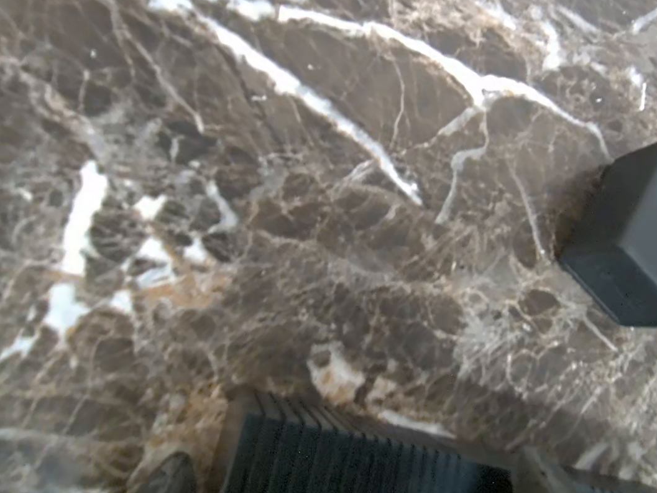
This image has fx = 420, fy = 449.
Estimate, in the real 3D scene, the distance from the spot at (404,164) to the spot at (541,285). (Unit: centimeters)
6.0 cm
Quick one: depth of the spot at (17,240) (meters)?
0.101 m
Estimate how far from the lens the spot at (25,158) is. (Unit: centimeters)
10.4 cm
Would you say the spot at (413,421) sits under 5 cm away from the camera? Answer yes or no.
no
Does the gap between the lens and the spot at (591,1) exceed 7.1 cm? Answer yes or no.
yes
